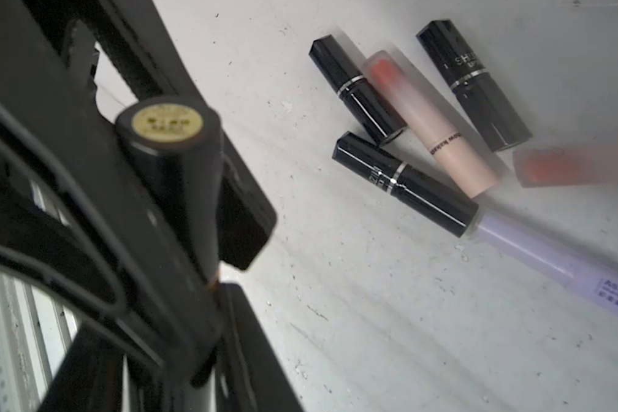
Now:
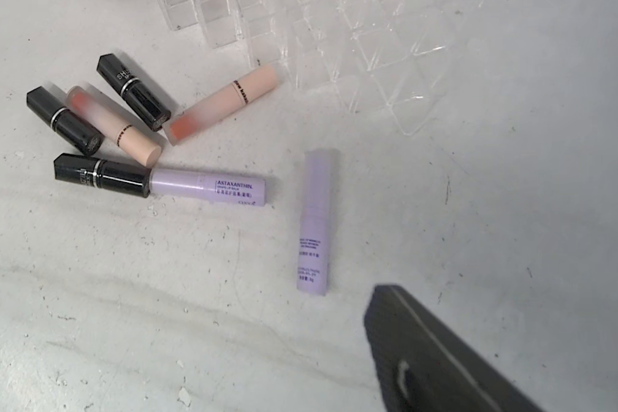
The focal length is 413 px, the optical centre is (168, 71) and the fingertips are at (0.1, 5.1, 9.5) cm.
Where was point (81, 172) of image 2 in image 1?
[374, 170]
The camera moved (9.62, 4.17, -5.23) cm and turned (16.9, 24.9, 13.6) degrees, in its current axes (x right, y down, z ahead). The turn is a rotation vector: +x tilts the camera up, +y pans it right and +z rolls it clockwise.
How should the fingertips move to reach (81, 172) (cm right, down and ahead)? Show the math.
Same point in image 1: (374, 170)
Lens distortion: small
Without the rotation = (374, 170) rotated by (-16.9, -24.9, -13.6) degrees = (220, 259)
Shift in x = 220 − 81 = 139 px
Pixels from centre = 220 − 168 = 52 px
Depth = (focal length × move right − pixels from centre × move ahead) ÷ shift = (413 × 9.62 − 52 × (-5.23)) ÷ 139 = (3973.06 − (-271.96)) ÷ 139 = 4245.02 ÷ 139 = 30.5 cm
Right of the camera ≈ -6.4 cm
Down from the camera ≈ 6.9 cm
Offset = (right, down, depth) − fingertips = (-6.4, 6.9, 30.5) − (0.1, 5.1, 9.5) = (-6.5, 1.8, 21.0) cm
Between the fingers? no
